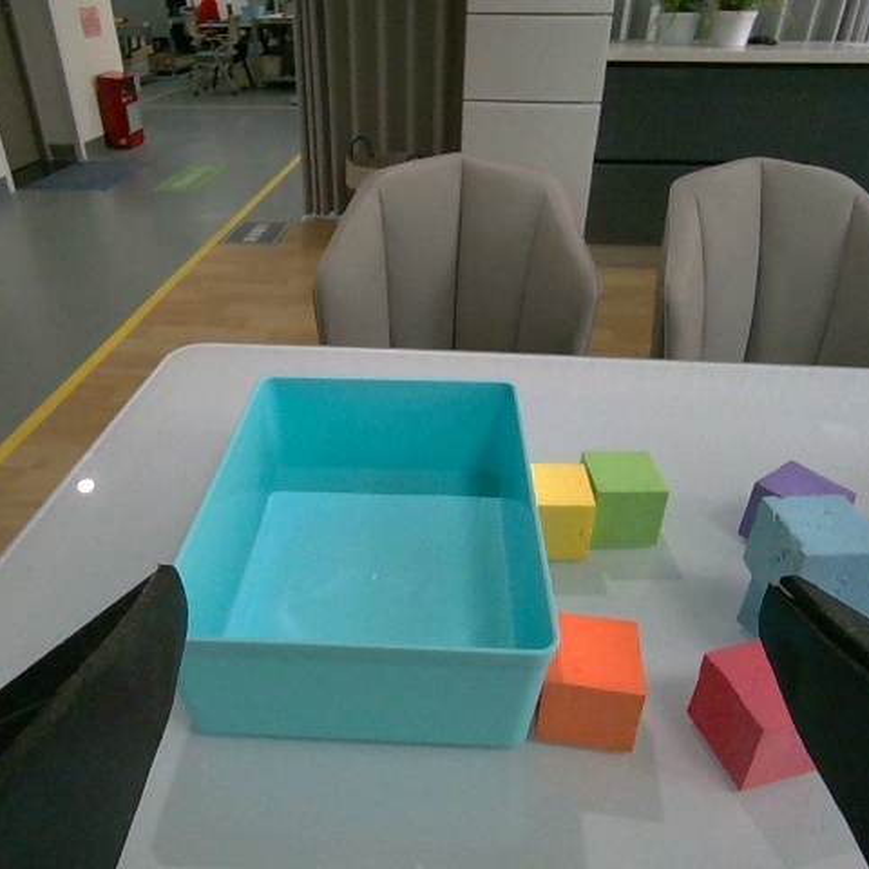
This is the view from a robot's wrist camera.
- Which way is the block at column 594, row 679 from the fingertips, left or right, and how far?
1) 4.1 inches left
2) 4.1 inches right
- 2)
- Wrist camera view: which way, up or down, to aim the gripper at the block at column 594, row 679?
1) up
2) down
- 2)
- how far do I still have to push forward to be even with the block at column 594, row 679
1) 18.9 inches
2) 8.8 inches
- 2)
